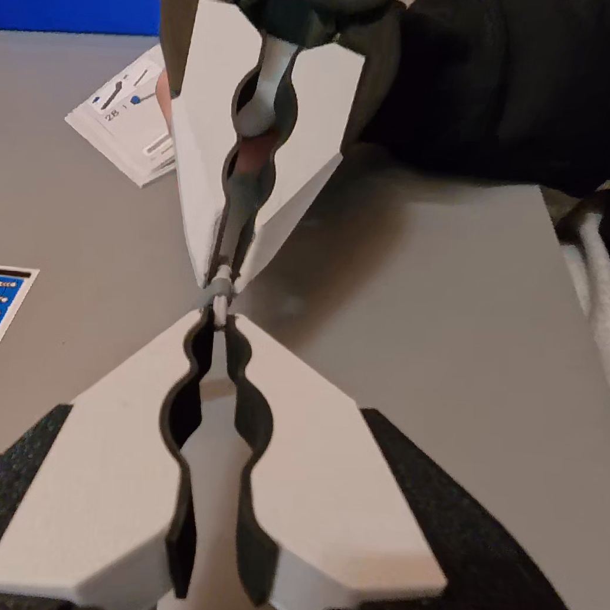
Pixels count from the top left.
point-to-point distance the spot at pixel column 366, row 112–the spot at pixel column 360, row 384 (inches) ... 4
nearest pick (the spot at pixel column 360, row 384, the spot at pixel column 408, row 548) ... spot at pixel column 408, row 548
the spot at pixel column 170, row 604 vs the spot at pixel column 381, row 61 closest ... spot at pixel column 170, row 604
